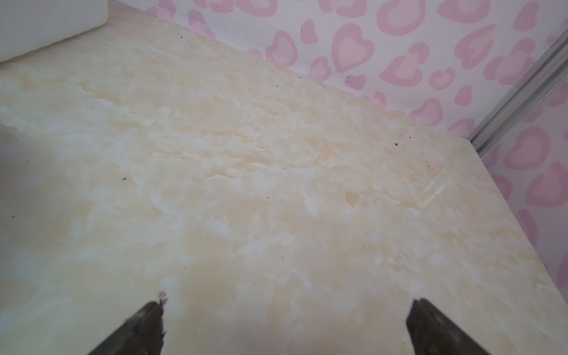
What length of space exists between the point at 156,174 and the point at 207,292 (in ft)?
0.35

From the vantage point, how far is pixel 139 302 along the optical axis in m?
0.16

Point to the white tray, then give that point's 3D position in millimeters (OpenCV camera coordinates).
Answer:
(7, 24), at (-259, -134, 234)

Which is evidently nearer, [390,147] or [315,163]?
[315,163]

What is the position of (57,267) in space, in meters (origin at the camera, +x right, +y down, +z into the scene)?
(-0.140, 0.052, 0.156)

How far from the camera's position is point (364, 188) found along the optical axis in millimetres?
287

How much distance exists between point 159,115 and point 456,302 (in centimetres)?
33.3

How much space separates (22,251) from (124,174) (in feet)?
0.25

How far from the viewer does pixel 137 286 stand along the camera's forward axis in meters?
0.16

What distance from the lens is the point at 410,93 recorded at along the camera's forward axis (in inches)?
18.31

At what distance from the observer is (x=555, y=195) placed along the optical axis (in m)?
0.35

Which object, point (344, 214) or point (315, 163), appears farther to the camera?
point (315, 163)

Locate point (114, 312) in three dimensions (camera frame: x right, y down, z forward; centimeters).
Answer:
(-10.0, 7.4, 14.9)

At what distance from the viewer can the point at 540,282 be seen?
271 millimetres

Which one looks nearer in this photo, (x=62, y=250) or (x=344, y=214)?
(x=62, y=250)

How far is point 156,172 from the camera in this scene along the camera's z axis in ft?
0.72

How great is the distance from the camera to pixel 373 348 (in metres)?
0.18

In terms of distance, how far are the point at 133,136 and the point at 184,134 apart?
0.05 m
